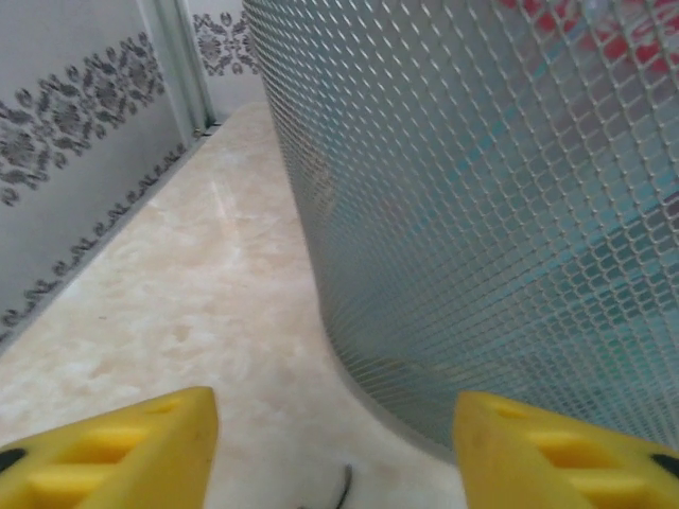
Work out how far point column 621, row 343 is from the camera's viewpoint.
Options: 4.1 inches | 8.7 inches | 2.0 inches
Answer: 4.1 inches
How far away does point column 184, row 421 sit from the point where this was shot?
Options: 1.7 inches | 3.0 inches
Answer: 3.0 inches
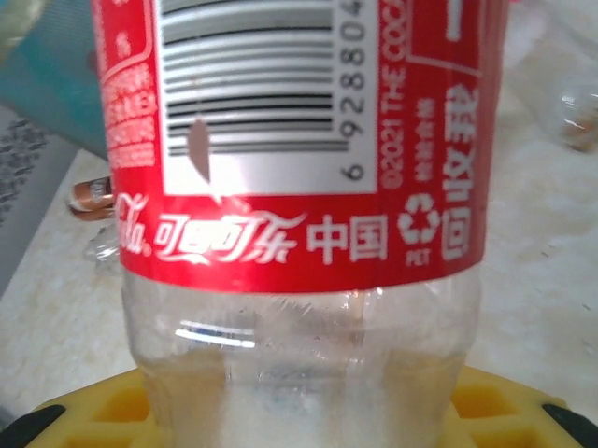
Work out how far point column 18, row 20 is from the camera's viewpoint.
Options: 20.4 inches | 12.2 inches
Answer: 12.2 inches
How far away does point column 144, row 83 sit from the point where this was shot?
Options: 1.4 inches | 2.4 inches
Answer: 2.4 inches
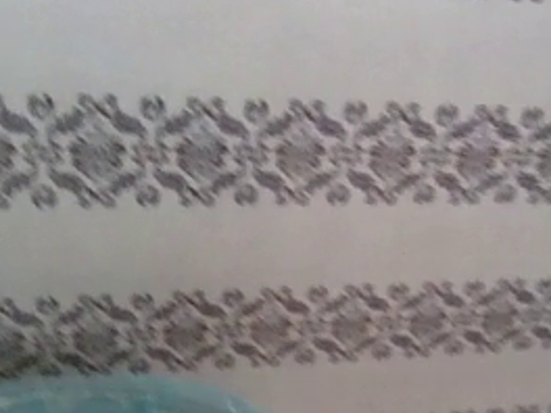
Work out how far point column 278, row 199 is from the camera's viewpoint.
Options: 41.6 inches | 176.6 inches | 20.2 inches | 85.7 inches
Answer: 20.2 inches
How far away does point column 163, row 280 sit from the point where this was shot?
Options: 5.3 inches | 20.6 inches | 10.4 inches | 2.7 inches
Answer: 20.6 inches
